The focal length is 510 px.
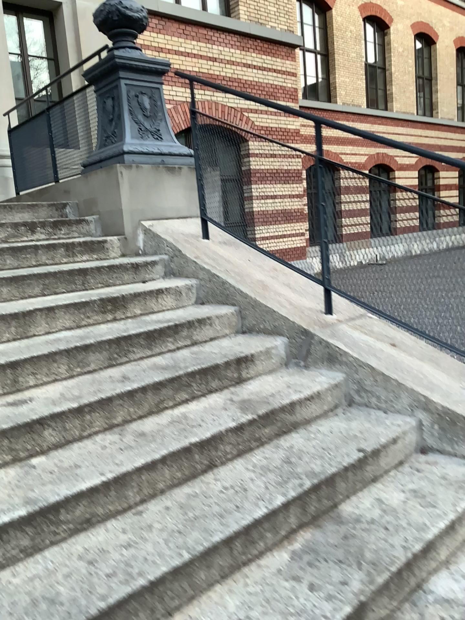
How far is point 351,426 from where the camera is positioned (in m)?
2.12

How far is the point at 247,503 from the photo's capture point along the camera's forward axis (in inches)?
64.0

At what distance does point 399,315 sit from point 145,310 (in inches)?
50.9

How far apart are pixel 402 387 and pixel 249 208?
53.9 inches

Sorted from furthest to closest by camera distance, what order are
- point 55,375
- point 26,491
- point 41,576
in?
point 55,375 > point 26,491 > point 41,576

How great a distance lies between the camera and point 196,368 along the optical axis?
7.18 feet

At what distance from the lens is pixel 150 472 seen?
168cm

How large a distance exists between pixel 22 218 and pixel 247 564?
2.74 meters

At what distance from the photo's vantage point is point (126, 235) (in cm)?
337

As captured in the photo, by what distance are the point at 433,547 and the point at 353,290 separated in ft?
4.17

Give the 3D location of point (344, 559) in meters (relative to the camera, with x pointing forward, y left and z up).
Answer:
(1.52, -0.33, -0.76)

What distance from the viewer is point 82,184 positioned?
369 cm

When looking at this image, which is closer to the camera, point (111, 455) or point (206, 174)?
point (111, 455)

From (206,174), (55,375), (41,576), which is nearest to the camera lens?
(41,576)

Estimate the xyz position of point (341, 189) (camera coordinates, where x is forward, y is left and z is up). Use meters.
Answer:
(2.54, -0.54, 0.56)

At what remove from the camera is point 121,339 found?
95.8 inches

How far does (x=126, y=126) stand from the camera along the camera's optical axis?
356cm

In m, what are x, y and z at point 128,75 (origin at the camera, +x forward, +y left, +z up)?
(3.54, 0.71, 1.57)

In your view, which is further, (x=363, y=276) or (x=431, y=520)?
(x=363, y=276)

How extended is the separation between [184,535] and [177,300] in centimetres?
152

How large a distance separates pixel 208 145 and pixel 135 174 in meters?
0.56

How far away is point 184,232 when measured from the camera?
3346 mm

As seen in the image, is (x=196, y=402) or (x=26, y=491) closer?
(x=26, y=491)
